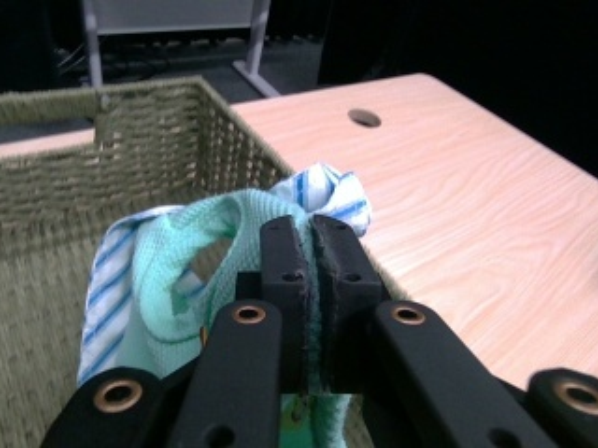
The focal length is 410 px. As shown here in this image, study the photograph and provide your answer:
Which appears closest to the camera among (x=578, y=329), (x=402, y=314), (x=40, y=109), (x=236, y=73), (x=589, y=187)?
(x=402, y=314)

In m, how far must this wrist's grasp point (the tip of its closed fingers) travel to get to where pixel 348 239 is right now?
0.020

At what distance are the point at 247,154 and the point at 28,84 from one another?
1257mm

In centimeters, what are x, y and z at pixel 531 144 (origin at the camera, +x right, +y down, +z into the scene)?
(35.7, -12.2, 65.1)

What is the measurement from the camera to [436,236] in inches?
17.39

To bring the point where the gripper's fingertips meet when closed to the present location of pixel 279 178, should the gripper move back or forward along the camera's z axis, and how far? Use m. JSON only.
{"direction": "forward", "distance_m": 0.154}

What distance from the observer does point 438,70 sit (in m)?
1.638

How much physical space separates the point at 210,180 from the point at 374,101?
0.362 meters

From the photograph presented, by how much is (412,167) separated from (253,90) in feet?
5.169

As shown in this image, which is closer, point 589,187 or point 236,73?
point 589,187

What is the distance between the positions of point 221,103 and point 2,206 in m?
0.188

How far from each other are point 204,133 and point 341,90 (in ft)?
1.148

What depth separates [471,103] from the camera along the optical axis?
0.710 meters

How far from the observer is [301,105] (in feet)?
1.878

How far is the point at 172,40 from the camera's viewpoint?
2057 mm

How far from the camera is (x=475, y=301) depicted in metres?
0.389

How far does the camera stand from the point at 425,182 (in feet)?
1.672

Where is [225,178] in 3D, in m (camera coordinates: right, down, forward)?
(-0.063, -0.039, 0.339)

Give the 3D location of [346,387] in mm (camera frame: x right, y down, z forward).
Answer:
(10, 33, 83)

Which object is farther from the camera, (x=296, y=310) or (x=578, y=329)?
(x=578, y=329)

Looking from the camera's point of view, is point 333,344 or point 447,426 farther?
point 333,344

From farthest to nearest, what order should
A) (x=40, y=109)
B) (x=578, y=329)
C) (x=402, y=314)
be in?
(x=578, y=329), (x=40, y=109), (x=402, y=314)

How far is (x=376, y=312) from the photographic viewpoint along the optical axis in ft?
0.244

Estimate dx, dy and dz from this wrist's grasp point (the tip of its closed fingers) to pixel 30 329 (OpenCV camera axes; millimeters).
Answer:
(-184, 65, 148)

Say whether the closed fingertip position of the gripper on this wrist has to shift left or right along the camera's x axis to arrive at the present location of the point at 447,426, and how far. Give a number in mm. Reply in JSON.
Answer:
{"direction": "right", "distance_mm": 17}

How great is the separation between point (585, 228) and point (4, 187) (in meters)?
0.618

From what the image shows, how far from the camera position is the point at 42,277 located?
29.0 cm
